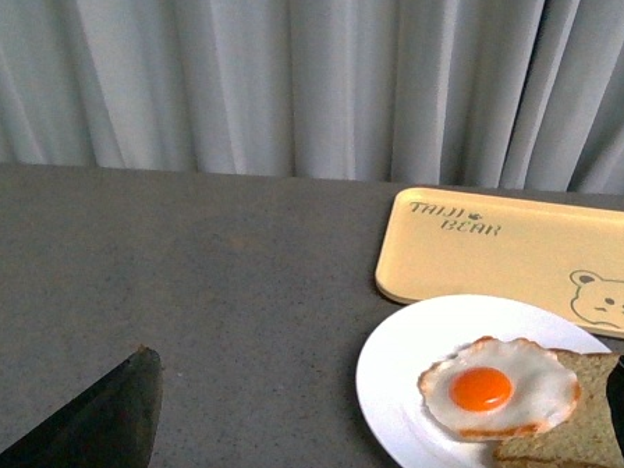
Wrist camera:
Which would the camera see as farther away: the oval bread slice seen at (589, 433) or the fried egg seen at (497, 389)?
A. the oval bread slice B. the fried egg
B. the fried egg
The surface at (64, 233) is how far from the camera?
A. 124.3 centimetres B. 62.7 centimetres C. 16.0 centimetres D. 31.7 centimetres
B. 62.7 centimetres
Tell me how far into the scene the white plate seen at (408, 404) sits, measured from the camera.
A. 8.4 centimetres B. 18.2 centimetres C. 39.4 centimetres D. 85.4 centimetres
C. 39.4 centimetres
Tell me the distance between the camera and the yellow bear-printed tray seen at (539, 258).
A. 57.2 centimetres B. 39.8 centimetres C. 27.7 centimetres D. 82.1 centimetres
A. 57.2 centimetres
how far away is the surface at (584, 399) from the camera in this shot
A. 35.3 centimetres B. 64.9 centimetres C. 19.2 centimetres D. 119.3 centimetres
A. 35.3 centimetres
